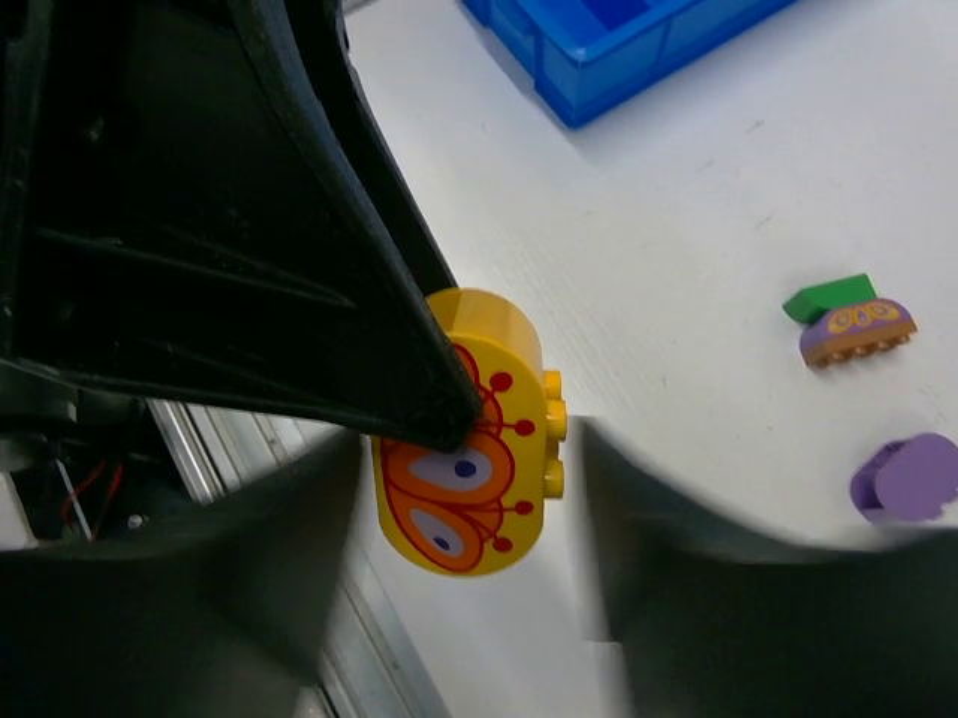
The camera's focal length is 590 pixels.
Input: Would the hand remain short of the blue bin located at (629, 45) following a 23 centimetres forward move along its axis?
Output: yep
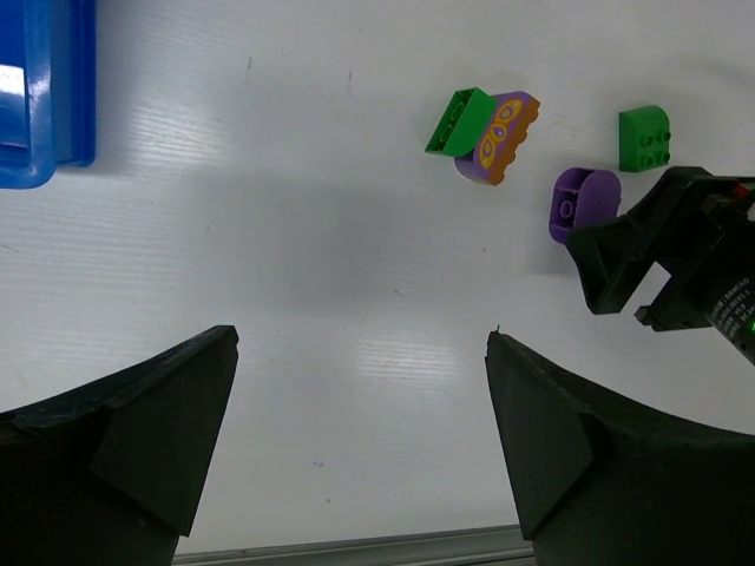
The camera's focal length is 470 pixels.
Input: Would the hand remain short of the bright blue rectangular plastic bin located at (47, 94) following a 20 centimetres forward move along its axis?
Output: nope
